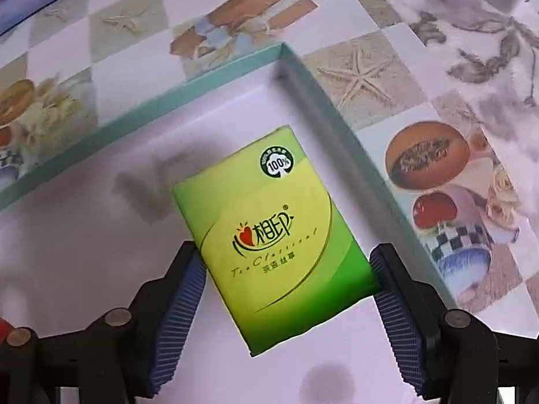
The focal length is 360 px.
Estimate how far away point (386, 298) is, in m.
0.10
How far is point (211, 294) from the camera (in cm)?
16.9
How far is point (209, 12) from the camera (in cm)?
23.8
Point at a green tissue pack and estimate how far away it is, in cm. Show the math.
Location: (282, 254)
Edge pixels: (228, 157), (318, 323)
Size in the image = √((318 - 228)² + (323 - 157)²) = 189 px
Actual size ≈ 6.0 cm
Depth = focal length · actual size / size in the image = 360 · 6.0 / 189 = 11.4 cm
